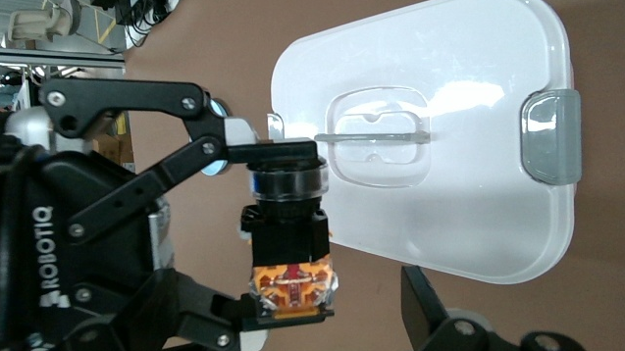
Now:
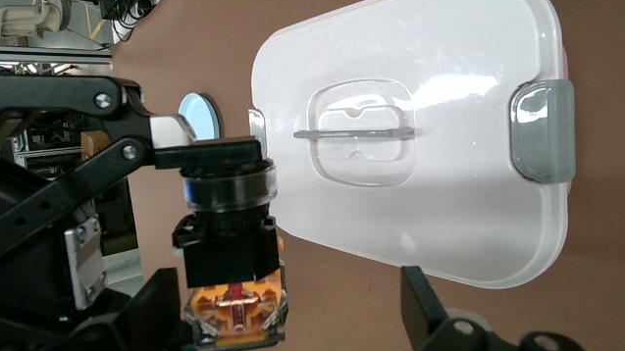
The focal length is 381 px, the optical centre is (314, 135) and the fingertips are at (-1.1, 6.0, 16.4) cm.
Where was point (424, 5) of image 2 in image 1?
[441, 19]
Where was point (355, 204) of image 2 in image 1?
[371, 204]
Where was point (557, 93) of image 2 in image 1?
[565, 102]
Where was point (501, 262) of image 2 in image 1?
[508, 259]
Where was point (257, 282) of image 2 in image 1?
[312, 264]
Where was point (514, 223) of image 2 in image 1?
[523, 222]
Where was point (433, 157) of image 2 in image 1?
[447, 160]
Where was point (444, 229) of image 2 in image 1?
[455, 228]
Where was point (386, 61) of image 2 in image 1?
[403, 70]
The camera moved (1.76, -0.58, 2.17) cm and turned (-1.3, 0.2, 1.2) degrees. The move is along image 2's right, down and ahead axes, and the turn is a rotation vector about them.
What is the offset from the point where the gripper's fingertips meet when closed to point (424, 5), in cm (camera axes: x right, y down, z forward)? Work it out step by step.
Match in image 1: (441, 19)
Lens distortion: small
Without the rotation = (441, 19) rotated by (1.3, -0.2, -1.2) degrees = (438, 7)
Shift in x = 438 - 424 = 14 px
Pixels from centre = 438 - 314 = 124 px
Depth = (focal length * move right - pixels from centre * move ahead) / shift = (381 * 1.76 - 124 * 2.17) / 14 = (670.56 - 269.08) / 14 = 401.48 / 14 = 28.7 cm
Right of the camera = (x - centre x) * depth / focal length = (424 - 314) * 28.7 / 381 = 8.3 cm
Down from the camera = (y - centre y) * depth / focal length = (5 - 135) * 28.7 / 381 = -9.8 cm
Offset = (right, down, depth) - fingertips = (8.3, -9.8, 28.7) - (-1.1, 6.0, 16.4) = (9.4, -15.8, 12.3) cm
If I closed now, would that point be between the fingertips? no
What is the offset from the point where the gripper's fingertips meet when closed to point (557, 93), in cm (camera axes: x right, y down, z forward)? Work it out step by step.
Match in image 1: (565, 102)
Lens distortion: small
Without the rotation = (565, 102) rotated by (1.3, -0.2, -1.2) degrees = (563, 88)
Shift in x = 563 - 557 = 6 px, too small to triangulate
Estimated depth: about 23.1 cm
Right of the camera: about 14.9 cm
Down from the camera: about -2.6 cm
Offset = (right, down, depth) - fingertips = (14.9, -2.6, 23.1) - (-1.1, 6.0, 16.4) = (16.0, -8.6, 6.7) cm
If I closed now, would that point be between the fingertips? no
